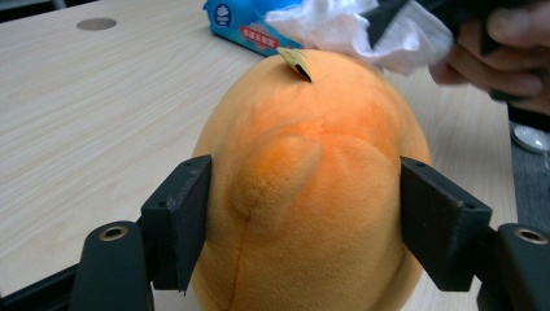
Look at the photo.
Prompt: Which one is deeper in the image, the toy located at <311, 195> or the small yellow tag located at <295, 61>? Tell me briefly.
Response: Looks like the small yellow tag.

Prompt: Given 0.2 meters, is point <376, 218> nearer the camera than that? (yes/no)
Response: Yes

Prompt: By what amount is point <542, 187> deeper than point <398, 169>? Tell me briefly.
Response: About 1.051 meters.

